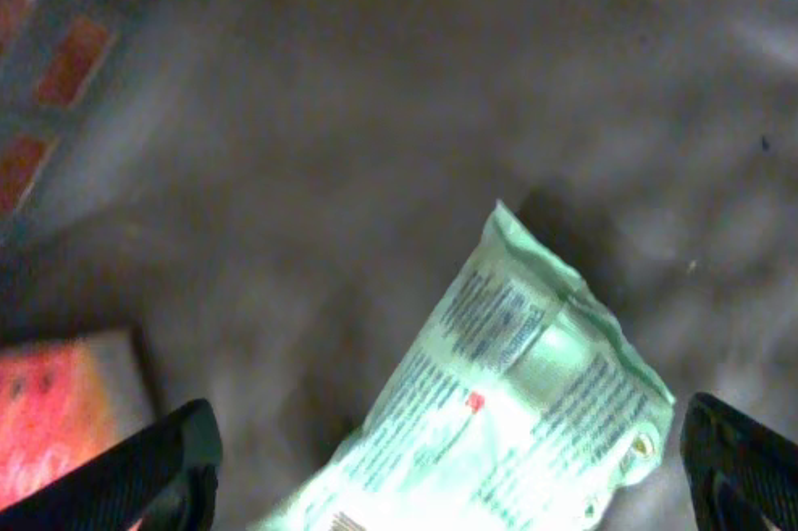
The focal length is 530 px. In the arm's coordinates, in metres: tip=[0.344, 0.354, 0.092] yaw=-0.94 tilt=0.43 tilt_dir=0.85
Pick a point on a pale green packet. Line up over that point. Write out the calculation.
Pale green packet: at (519, 386)
Where the gripper would land: (466, 365)
Gap right in the picture ~ 0.013 m
Gap up in the picture ~ -0.004 m
Picture right, in the arm's axes = (cos(yaw), sin(yaw)) = (cos(-0.94), sin(-0.94)) = (0.590, -0.808)
Picture up, in the arm's axes = (-sin(yaw), cos(yaw)) = (0.808, 0.590)
Move = gap right * picture right + gap up * picture up = 0.013 * (0.590, -0.808) + (-0.004) * (0.808, 0.590) = (0.004, -0.013) m
New position = tip + move = (0.344, 0.354) + (0.004, -0.013) = (0.348, 0.341) m
Length of the move = sqrt(0.004**2 + (-0.013)**2) = 0.014 m
Lined up before the move (within 0.02 m)? 0.014 < 0.02, so yes
